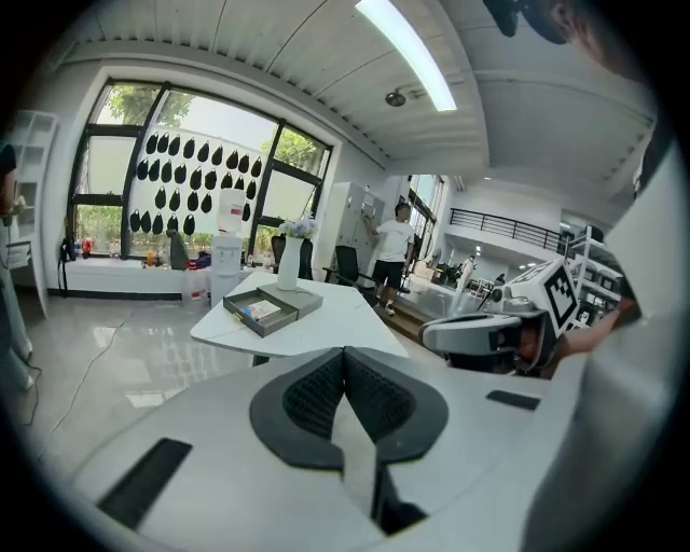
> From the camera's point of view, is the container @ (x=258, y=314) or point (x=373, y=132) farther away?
point (x=373, y=132)
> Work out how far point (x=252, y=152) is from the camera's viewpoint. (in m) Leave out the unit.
1.762
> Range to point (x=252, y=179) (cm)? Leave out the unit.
190.9
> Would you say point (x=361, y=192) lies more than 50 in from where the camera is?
Yep
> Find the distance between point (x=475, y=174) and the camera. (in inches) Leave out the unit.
72.0
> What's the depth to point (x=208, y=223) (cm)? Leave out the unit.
171.4
